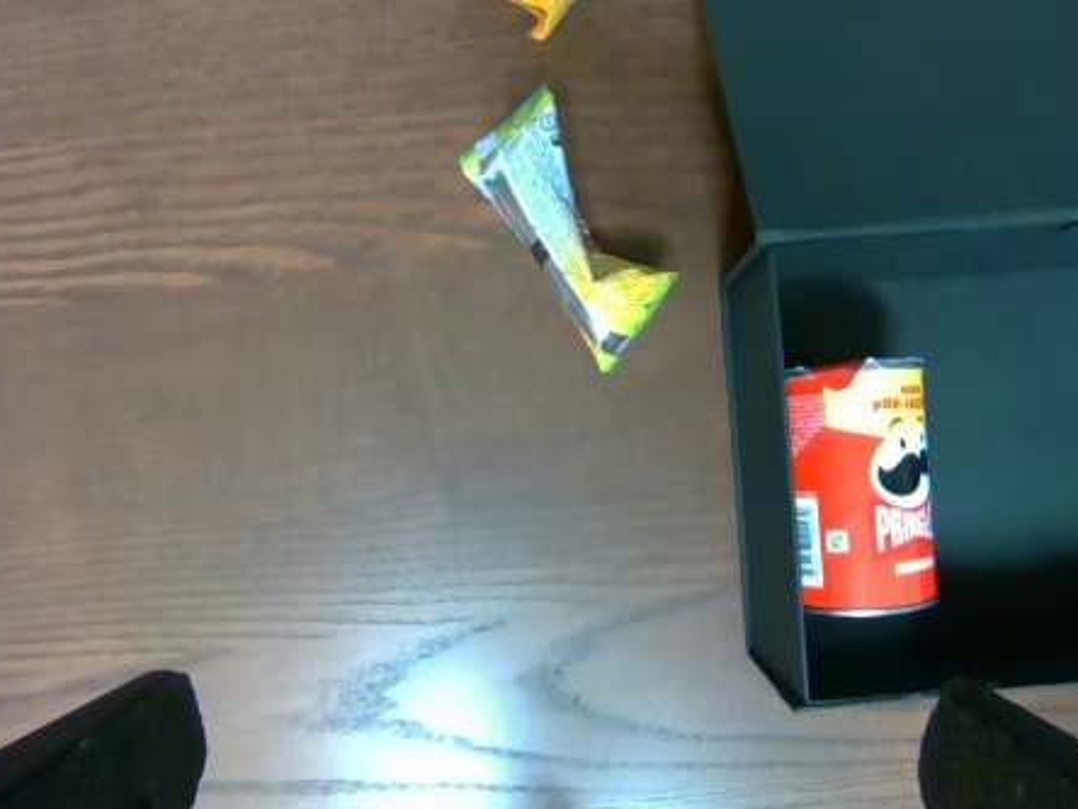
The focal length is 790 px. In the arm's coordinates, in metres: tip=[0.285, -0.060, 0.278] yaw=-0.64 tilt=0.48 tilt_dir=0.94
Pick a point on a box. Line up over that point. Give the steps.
Box: at (1013, 193)
Going straight down, the gripper lands at: (556, 524)
Offset right in the picture ≈ 0.173 m
Offset up in the picture ≈ 0.134 m
Picture right, in the arm's axes = (cos(yaw), sin(yaw)) = (cos(-0.64), sin(-0.64)) = (0.802, -0.597)
Picture up, in the arm's axes = (-sin(yaw), cos(yaw)) = (0.597, 0.802)
Move = offset right · picture right + offset up · picture up = 0.173 · (0.802, -0.597) + 0.134 · (0.597, 0.802) = (0.219, 0.004) m
Target = tip + move = (0.285, -0.060) + (0.219, 0.004) = (0.504, -0.056) m
Distance to move = √(0.219² + 0.004²) = 0.219 m
Lined up before moving (within 0.02 m)? 0.219 ≥ 0.02, so no
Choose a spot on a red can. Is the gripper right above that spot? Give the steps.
Red can: at (855, 402)
Going straight down, the gripper lands at: (556, 524)
Offset right in the picture ≈ 0.120 m
Offset up in the picture ≈ 0.055 m
Picture right, in the arm's axes = (cos(yaw), sin(yaw)) = (cos(-0.64), sin(-0.64)) = (0.802, -0.597)
Picture up, in the arm's axes = (-sin(yaw), cos(yaw)) = (0.597, 0.802)
Move = offset right · picture right + offset up · picture up = 0.120 · (0.802, -0.597) + 0.055 · (0.597, 0.802) = (0.129, -0.028) m
Target = tip + move = (0.285, -0.060) + (0.129, -0.028) = (0.414, -0.088) m
Distance to move = √(0.129² + (-0.028)²) = 0.132 m
Lined up (within 0.02 m)? 0.132 ≥ 0.02, so no
